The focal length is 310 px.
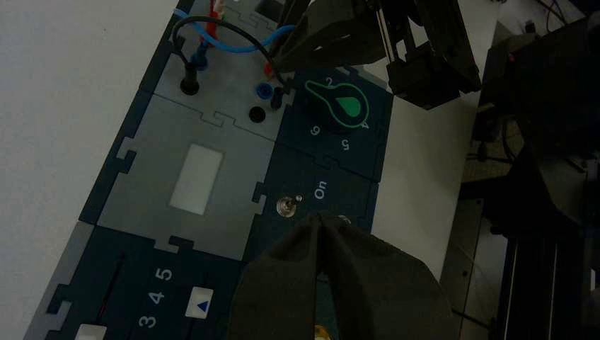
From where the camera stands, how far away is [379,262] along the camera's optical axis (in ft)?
0.278

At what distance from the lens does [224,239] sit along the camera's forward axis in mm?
225

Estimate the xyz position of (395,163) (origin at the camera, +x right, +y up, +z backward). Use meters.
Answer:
(0.131, 0.013, -0.417)

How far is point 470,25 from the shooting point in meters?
0.534

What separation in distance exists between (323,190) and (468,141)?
0.341 meters

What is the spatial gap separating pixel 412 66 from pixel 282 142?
5.67 inches

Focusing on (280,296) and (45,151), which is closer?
(280,296)

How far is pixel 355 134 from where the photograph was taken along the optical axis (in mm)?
290

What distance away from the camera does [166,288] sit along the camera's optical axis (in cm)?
20.4

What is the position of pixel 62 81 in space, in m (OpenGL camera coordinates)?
(-0.159, 0.062, -0.204)

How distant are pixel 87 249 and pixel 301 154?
165mm

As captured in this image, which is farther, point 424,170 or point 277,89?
point 424,170

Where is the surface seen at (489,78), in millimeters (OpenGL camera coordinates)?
(253, 125, -405)

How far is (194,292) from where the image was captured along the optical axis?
0.669ft

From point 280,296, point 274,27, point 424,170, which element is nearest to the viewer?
point 280,296

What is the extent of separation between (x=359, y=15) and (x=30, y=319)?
0.246 metres

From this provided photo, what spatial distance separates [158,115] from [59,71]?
0.221 feet

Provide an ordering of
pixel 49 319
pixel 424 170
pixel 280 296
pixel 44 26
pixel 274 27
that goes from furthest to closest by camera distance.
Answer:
pixel 424 170 → pixel 274 27 → pixel 44 26 → pixel 49 319 → pixel 280 296

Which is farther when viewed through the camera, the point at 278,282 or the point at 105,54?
the point at 105,54

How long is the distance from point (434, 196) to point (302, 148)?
10.27 inches

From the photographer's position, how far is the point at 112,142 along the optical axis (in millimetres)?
208

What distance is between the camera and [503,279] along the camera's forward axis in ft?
1.503

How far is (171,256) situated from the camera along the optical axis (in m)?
0.209
